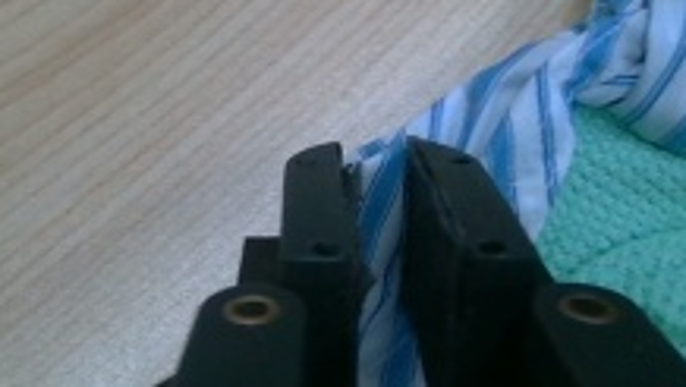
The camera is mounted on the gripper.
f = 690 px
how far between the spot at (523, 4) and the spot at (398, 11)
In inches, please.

The distance from the spot at (523, 4) to the spot at (398, 11) is 1.0 in.

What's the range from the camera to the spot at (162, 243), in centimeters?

Looking through the camera, the spot at (162, 243) is about 11.1 cm away.

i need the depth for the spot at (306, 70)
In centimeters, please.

The z-distance from the camera to the spot at (306, 70) is 12.2 cm.

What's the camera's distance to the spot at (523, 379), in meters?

The distance from the camera to the spot at (523, 379) is 0.071 m.

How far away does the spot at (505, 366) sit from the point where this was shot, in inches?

From the lens, the spot at (505, 366) is about 2.9 in away.

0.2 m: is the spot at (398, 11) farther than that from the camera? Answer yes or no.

No.

